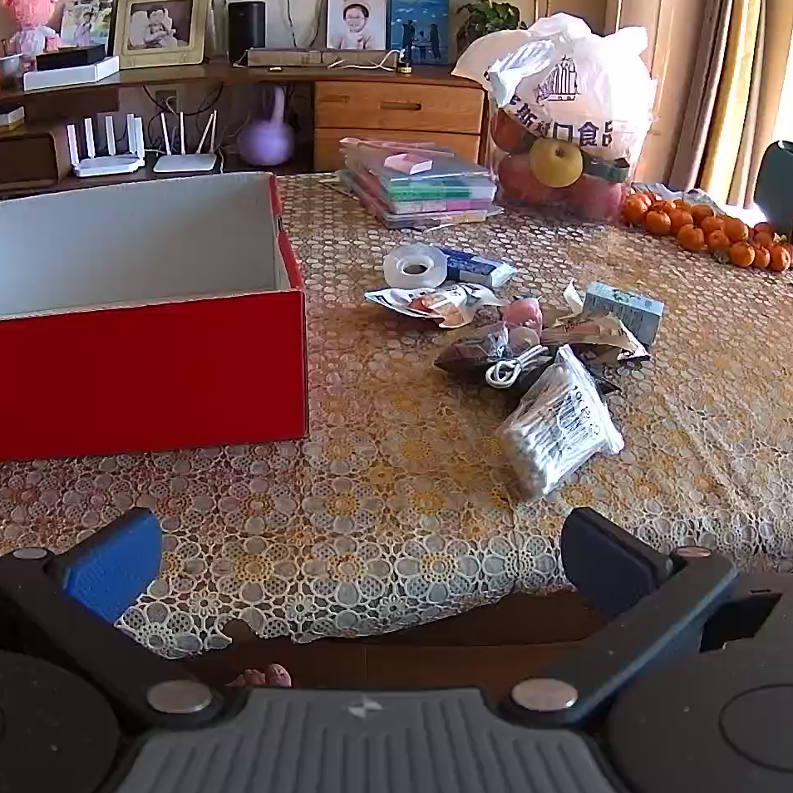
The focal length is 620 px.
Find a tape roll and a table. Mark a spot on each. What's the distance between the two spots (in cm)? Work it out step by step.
Tape roll: pixel (415, 266), depth ≈ 59.0 cm
Table: pixel (741, 392), depth ≈ 45.3 cm
Offset across the image ≈ 29.2 cm
Depth offset = 59.0 − 45.3 = 13.7 cm
Straight-line distance = √(offset across the image² + depth offset²) = √(29.2² + 13.7²) = 32.3 cm
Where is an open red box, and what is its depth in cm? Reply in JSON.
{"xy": [93, 342], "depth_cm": 32.1}
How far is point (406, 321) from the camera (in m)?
0.521
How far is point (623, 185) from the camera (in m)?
0.729
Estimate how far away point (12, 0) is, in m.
1.665
